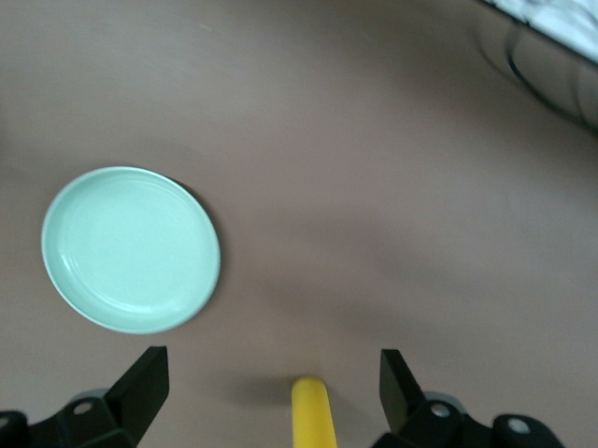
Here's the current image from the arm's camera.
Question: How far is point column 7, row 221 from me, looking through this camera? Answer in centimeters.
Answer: Looks like 42.5 cm.

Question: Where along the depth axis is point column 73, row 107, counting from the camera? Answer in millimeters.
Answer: Roughly 401 mm from the viewpoint.

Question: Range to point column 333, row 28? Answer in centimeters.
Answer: Point column 333, row 28 sits about 39.8 cm away.

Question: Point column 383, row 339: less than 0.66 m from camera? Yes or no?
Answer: yes

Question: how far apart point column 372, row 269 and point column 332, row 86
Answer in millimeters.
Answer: It's about 228 mm.

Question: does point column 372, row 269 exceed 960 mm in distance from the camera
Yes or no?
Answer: no

